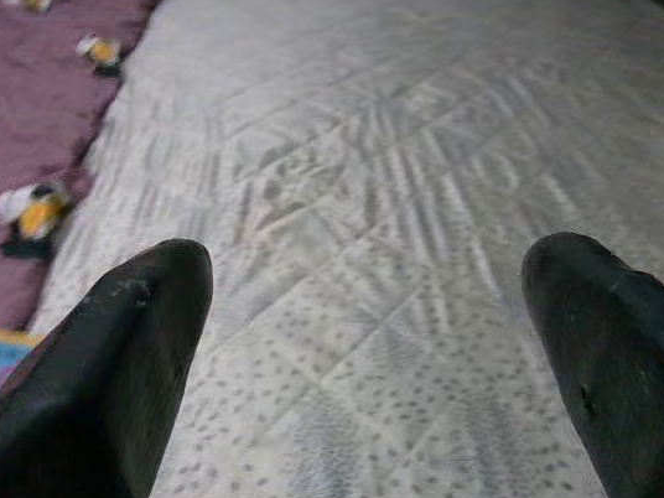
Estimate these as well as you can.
Prompt: How much is the distance from point (623, 229) to point (144, 63)? In cm, please. Reply in plain English.
Response: About 81.9 cm apart.

Prompt: Which is more close to camera, point (269, 249) or point (663, 31)? Reply in plain English.
Response: Point (269, 249) is in front.

Prompt: distance from camera to point (35, 5)? In cm, please. Reply in plain English.
Response: It's about 99.0 cm away.

Prompt: Estimate depth: point (660, 186). In cm, please. Reply in plain English.
Response: I'd say 69.4 cm.

Prompt: how far away is point (144, 63) from the camera in this shot
In cm, please. Reply in plain English.
Response: That's 90.2 cm.

Prompt: How far off is point (35, 5) from point (269, 249)? In cm, please. Reply in plain English.
Response: They're about 81.9 cm apart.

Prompt: Which is nearest the camera out of point (623, 229) and point (585, 335)? Reply in plain English.
Response: Point (585, 335).

Prompt: How far from point (585, 335) is point (660, 186)? In cm, please. Reply in plain English.
Response: Around 75.3 cm, point to point.

